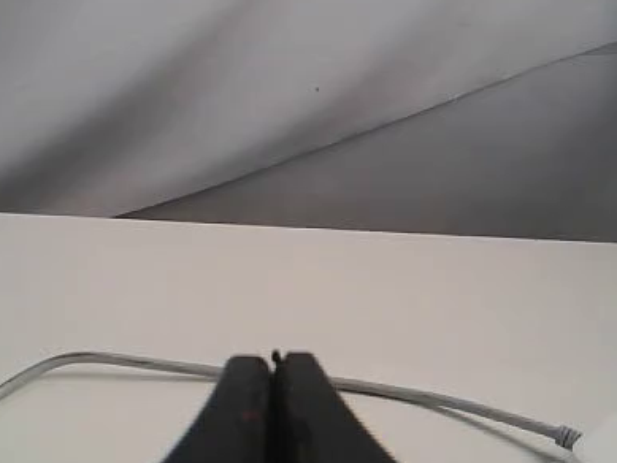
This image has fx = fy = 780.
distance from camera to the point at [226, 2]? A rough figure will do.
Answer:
829 mm
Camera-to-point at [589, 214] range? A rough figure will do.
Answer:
1072 mm
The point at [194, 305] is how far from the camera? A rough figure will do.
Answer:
558 mm
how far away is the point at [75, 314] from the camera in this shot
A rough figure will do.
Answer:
528 mm
